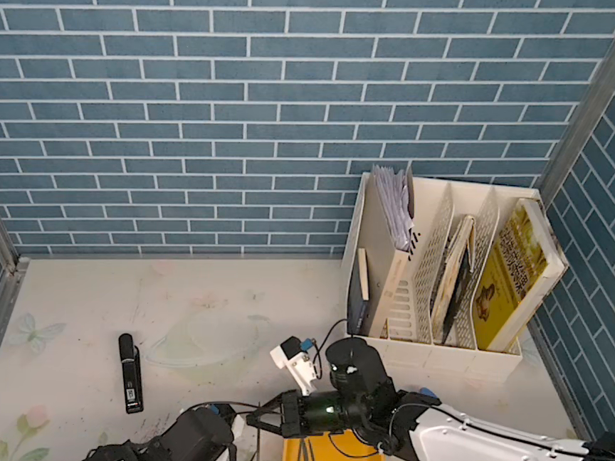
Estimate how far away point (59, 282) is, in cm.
119.7
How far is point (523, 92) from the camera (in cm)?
96.3
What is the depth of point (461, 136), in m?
1.036
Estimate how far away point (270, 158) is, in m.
1.064
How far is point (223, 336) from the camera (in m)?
1.095
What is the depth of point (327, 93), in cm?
96.0
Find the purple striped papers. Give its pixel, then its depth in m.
(394, 186), 0.936 m
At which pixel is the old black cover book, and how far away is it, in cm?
(448, 304), 103.9 cm
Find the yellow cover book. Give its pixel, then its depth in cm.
(528, 266), 90.1 cm
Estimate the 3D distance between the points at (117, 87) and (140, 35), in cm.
10.7
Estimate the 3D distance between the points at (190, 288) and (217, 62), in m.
0.477
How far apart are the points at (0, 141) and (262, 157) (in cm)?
51.9
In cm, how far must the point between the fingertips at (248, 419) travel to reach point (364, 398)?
20.8
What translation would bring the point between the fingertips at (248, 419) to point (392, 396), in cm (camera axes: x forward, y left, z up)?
-11.3, -18.9, 5.5
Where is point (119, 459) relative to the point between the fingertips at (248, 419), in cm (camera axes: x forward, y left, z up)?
-24.6, 14.3, 1.2
